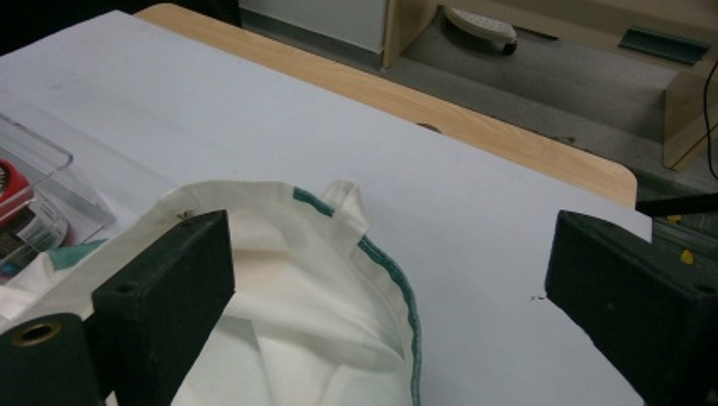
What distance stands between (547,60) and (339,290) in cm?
186.2

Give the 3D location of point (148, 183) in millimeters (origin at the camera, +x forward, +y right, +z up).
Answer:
(367, -211, 19)

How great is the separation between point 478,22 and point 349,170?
1632mm

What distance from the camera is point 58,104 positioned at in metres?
0.439

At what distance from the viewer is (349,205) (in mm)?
230

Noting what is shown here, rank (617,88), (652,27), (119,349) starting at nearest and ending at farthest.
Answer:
(119,349) → (652,27) → (617,88)

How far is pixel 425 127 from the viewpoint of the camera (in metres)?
0.477

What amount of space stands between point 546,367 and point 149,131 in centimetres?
45.3

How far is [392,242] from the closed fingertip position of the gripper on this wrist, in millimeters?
228

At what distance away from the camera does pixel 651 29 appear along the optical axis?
1.089 meters

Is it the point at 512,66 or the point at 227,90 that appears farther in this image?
the point at 512,66

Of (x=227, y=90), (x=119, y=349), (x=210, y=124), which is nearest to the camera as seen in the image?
(x=119, y=349)

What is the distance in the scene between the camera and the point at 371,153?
0.411m

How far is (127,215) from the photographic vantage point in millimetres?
341

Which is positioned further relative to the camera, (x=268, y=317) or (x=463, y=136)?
(x=463, y=136)

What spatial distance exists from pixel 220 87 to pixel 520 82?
4.831ft

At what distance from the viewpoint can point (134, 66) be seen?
0.496 m

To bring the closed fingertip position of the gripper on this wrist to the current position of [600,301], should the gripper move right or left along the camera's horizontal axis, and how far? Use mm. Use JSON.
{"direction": "right", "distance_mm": 42}

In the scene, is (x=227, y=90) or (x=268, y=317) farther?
(x=227, y=90)

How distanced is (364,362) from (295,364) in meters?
0.046

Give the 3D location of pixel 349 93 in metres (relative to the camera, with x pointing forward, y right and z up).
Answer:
(0.512, -0.012, 0.151)

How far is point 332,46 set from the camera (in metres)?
1.625

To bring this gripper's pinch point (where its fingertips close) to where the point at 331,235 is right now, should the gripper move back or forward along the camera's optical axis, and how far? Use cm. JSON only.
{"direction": "forward", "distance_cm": 13.1}

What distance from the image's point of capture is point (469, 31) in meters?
1.732

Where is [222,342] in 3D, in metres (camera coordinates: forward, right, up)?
(0.265, -0.098, -0.101)

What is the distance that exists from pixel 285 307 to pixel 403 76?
1473mm

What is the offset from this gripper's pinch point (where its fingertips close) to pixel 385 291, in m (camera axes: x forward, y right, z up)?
(0.116, 0.008, -0.049)
